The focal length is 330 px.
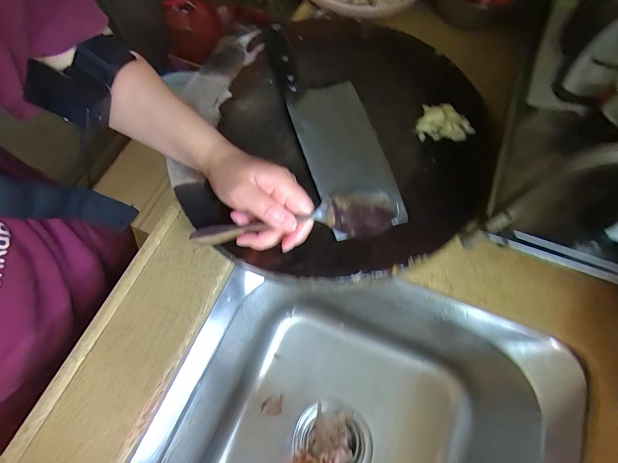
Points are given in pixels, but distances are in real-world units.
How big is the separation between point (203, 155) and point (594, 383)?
41.3cm

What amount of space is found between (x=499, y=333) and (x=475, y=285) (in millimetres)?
55

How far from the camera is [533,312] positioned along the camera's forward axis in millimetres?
331

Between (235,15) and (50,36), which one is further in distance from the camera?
(235,15)

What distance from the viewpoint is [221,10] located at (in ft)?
4.199

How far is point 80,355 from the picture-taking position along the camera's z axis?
0.323 metres

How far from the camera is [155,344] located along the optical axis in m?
0.326

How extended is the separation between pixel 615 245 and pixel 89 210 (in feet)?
1.648

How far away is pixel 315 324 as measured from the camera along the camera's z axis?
50.8cm

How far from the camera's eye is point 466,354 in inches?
15.90

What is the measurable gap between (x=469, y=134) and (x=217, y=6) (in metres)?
1.310

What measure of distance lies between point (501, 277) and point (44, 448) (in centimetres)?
46.2

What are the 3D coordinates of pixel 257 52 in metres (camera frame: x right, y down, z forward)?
(-0.065, -0.225, 0.417)

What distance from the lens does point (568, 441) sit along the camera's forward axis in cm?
32.1

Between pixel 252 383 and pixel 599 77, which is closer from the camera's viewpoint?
pixel 599 77

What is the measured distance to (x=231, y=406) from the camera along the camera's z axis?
0.480 metres

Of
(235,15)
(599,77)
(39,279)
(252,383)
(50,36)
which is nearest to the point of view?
(50,36)

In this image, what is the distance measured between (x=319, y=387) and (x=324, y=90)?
0.410 metres

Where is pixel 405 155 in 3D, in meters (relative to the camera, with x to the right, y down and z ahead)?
(0.109, -0.086, 0.374)

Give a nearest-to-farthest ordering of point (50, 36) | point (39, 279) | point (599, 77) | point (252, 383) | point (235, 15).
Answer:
point (50, 36) < point (39, 279) < point (599, 77) < point (252, 383) < point (235, 15)

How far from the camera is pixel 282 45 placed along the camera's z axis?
41.0cm

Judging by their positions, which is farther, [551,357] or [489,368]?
[489,368]

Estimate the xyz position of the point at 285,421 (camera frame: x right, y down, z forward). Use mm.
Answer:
(-35, 274, 477)
